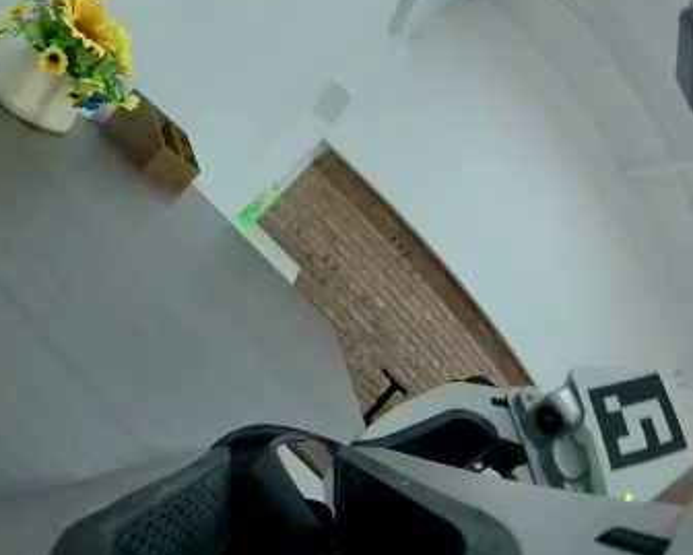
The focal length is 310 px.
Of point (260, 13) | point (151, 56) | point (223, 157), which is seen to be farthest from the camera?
point (223, 157)

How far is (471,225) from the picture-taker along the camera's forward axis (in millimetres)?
2005

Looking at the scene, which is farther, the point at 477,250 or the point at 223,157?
the point at 477,250

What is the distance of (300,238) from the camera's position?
2064mm

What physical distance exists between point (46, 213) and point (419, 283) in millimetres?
2155

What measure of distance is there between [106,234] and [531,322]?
2476mm

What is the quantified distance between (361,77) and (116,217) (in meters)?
1.893

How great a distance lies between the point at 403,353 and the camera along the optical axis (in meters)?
2.234

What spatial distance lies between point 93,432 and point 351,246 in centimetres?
203.8

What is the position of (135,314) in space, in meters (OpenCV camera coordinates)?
(-0.153, 0.026, 0.193)

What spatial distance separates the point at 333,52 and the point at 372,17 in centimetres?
27.7

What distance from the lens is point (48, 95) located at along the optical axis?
0.237 m

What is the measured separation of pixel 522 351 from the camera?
7.094ft

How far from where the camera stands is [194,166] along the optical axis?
70.5cm

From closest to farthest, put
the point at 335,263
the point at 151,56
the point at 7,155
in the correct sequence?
the point at 7,155, the point at 151,56, the point at 335,263

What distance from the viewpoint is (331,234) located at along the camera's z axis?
2086 millimetres

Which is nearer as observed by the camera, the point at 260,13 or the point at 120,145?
the point at 120,145

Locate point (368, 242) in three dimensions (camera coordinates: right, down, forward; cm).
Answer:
(14.7, -23.5, 212.3)

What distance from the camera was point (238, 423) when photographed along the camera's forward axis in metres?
0.202

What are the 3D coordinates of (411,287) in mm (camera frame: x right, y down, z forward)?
(450, 69, 2191)

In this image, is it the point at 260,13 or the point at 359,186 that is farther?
the point at 359,186

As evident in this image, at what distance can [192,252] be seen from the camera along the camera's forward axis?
419 mm

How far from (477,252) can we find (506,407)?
1.995 metres
